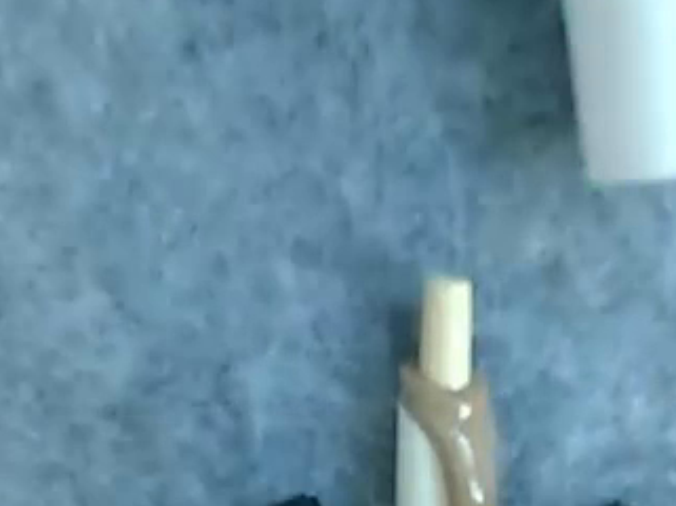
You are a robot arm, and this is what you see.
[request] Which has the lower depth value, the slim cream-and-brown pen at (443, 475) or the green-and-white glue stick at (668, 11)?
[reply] That would be the green-and-white glue stick.
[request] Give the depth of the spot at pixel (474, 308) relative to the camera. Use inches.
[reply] The camera is 4 in from the spot at pixel (474, 308).
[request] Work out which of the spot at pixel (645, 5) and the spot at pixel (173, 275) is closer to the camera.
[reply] The spot at pixel (645, 5) is closest.
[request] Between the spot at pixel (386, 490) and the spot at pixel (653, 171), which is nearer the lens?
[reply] Looks like the spot at pixel (653, 171).
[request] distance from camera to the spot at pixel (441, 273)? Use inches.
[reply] Somewhere near 4 in.
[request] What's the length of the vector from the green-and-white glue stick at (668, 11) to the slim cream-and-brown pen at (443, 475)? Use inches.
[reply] The distance is about 2 in.
